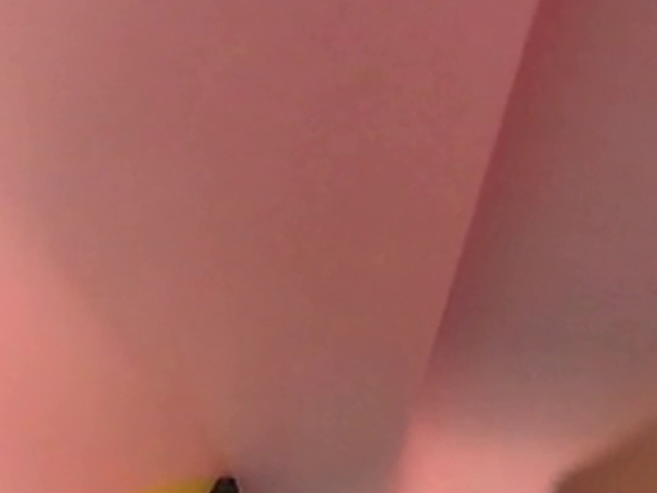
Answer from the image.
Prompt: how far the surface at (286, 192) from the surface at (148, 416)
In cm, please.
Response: 3.5 cm

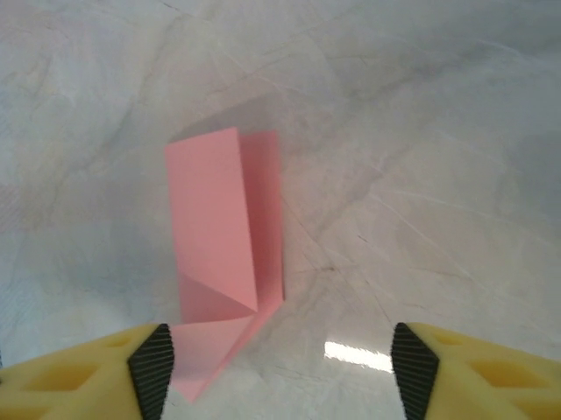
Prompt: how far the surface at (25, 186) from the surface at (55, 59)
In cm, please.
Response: 17.1 cm

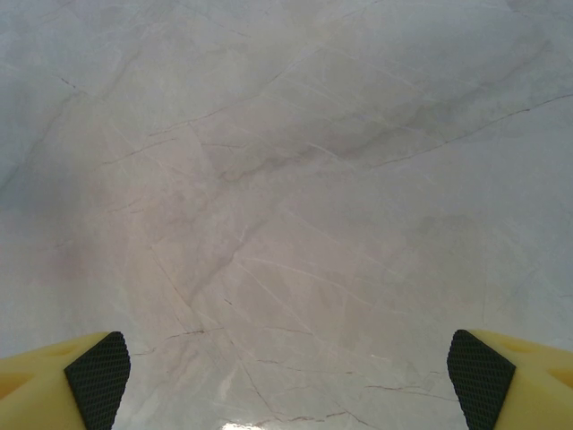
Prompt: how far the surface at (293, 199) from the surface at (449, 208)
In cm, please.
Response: 7.0 cm

